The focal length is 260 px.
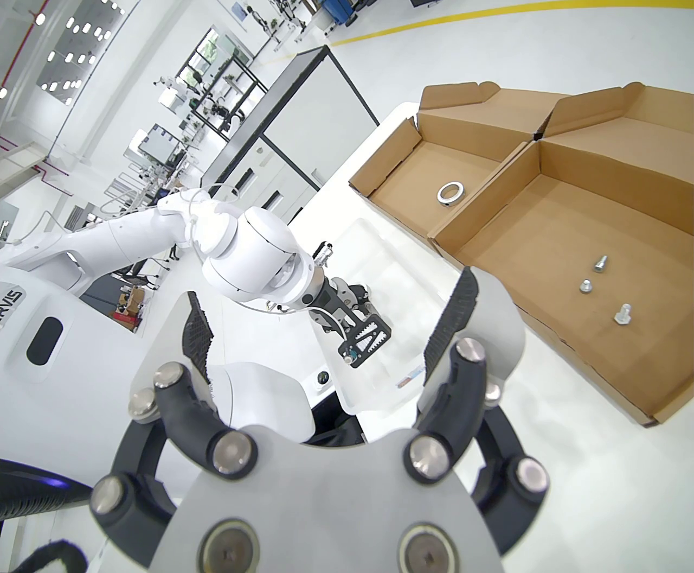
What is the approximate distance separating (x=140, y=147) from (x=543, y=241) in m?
6.413

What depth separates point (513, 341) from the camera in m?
0.075

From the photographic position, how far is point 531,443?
0.276 m

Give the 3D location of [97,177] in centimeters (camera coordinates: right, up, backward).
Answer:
(-475.9, 203.7, -512.0)

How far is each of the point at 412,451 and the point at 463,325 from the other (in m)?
0.041

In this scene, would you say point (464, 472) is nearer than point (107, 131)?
Yes

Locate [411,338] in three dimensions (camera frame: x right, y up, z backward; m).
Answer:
(0.130, -0.102, -0.429)

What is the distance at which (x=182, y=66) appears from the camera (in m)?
4.597

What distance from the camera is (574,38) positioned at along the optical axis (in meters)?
1.227

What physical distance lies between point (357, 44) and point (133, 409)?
467.2 centimetres

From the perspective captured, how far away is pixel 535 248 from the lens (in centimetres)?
36.2

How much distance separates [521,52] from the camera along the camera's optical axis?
1.450 meters

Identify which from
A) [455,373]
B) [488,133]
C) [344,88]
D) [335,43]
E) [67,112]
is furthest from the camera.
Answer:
[67,112]

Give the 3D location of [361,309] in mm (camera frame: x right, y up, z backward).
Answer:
(46, -51, -418)

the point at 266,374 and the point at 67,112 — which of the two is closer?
the point at 266,374

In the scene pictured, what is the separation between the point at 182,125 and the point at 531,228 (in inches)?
244.05

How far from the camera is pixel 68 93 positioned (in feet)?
14.296

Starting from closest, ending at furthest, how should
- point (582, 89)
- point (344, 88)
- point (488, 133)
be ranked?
point (488, 133), point (344, 88), point (582, 89)

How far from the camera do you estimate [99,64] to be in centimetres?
426.5

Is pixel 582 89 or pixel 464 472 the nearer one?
pixel 464 472

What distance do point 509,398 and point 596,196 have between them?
0.308m

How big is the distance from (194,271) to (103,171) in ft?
11.521

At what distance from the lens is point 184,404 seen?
0.068m
